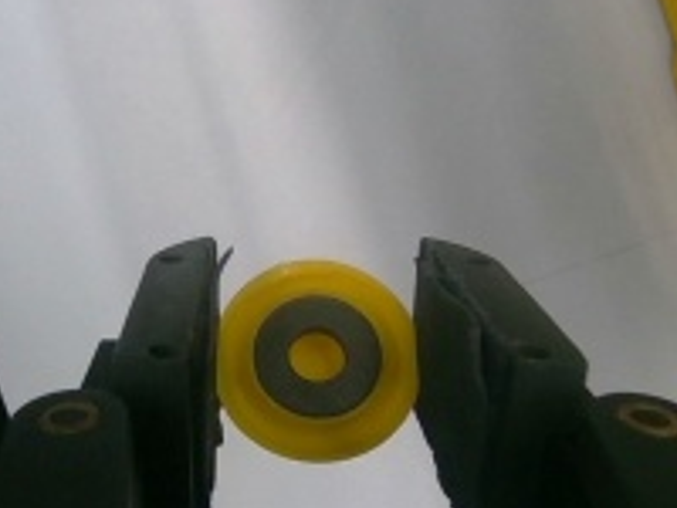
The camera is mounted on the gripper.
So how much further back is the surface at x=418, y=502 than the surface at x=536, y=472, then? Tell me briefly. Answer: About 0.245 m further away.
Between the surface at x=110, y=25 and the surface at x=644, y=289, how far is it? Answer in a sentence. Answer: That's roughly 0.258 m.
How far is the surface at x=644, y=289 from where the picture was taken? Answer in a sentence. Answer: The camera is 0.329 m from the surface at x=644, y=289.
